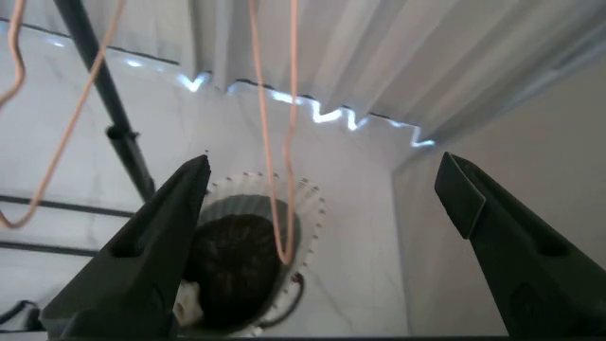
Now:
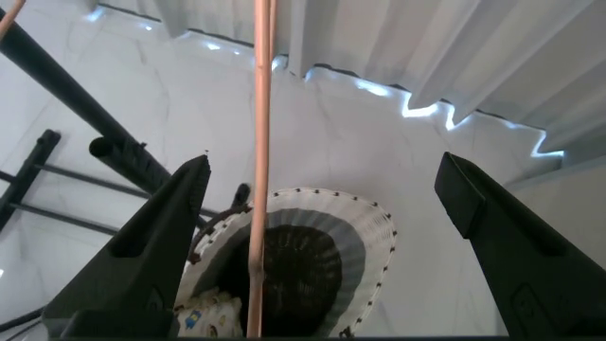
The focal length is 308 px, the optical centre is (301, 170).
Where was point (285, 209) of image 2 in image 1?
[232, 196]
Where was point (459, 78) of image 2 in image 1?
[354, 87]
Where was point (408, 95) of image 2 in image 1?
[317, 103]
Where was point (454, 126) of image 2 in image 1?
[356, 127]
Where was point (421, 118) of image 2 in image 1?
[330, 122]
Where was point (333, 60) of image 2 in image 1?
[253, 75]
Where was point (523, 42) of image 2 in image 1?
[393, 59]
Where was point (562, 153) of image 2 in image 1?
[432, 142]
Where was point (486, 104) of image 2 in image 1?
[376, 108]
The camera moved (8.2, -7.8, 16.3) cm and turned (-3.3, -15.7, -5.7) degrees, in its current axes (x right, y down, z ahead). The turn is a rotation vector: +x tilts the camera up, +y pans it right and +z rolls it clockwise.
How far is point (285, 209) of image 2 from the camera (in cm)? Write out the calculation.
Same point in image 1: (232, 196)
Lens distortion: small
Without the rotation = (232, 196) rotated by (3.3, 15.7, 5.7) degrees = (316, 175)
Parallax in y = 175 − 209 = -34 px
Pixels from centre = 175 − 170 = 5 px
Depth = (focal length × move down − pixels from centre × move ahead) / parallax = (308 × (-7.8) − 5 × 16.3) / (-34) = (-2402.4 − 81.5) / (-34) = -2483.9 / (-34) = 73.1 cm
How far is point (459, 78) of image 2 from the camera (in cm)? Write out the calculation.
Same point in image 1: (354, 87)
Lens distortion: small
Without the rotation = (354, 87) rotated by (3.3, 15.7, 5.7) degrees = (460, 69)
Parallax in y = 69 − 78 = -9 px, too small to triangulate
Depth by eye ≈ 107.6 cm
